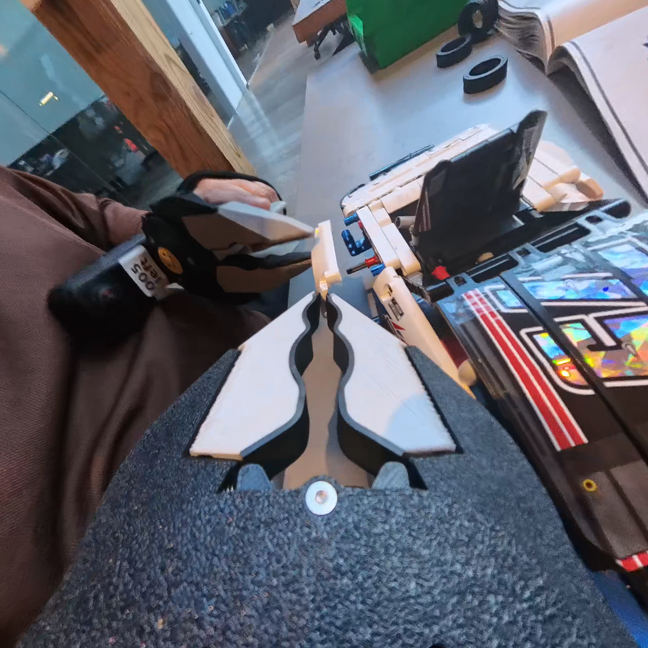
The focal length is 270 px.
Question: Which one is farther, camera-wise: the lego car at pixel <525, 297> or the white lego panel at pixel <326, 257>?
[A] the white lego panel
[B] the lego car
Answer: [A] the white lego panel

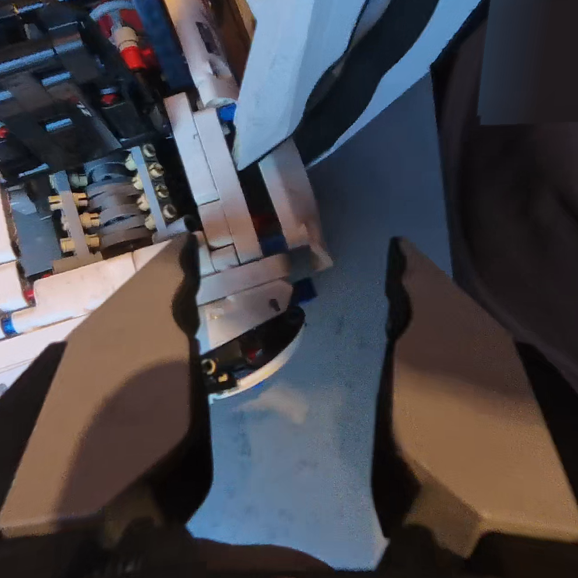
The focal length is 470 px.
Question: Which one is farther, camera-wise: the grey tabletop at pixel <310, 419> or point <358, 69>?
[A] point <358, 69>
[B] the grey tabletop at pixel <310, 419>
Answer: [B] the grey tabletop at pixel <310, 419>

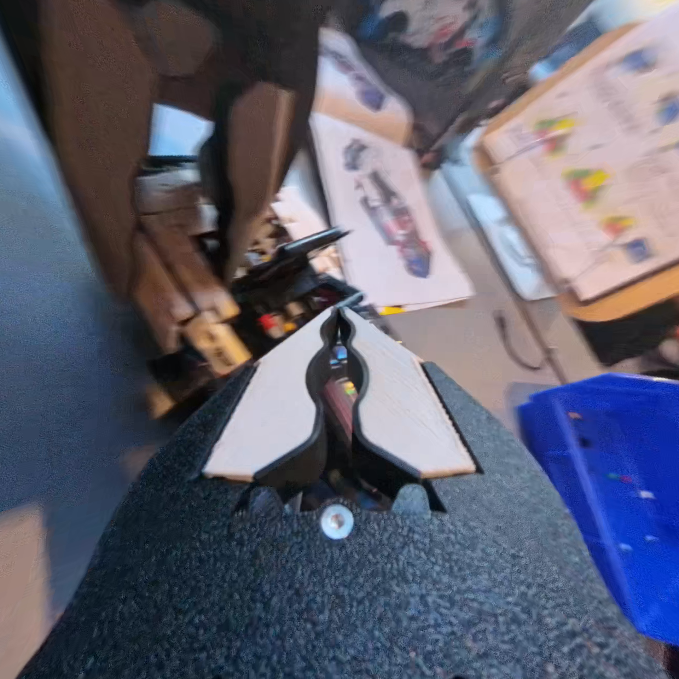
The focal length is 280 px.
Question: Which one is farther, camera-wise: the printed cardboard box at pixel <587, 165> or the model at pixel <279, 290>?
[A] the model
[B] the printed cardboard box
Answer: [B] the printed cardboard box

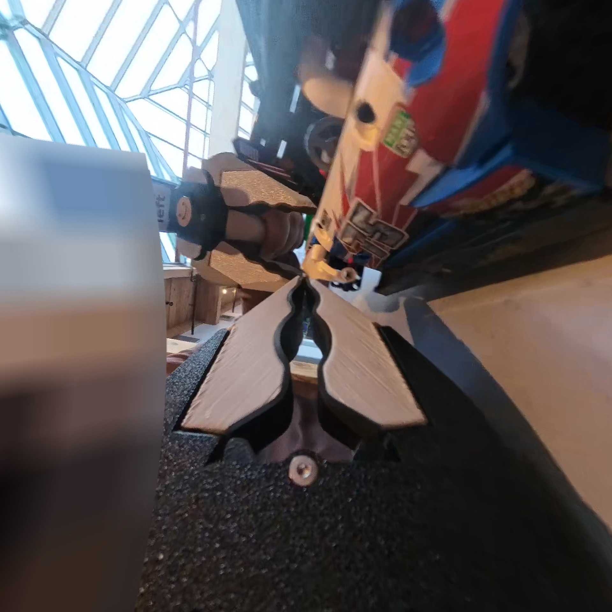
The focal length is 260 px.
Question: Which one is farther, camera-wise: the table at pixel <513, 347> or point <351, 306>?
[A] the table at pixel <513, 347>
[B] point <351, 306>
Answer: [B] point <351, 306>

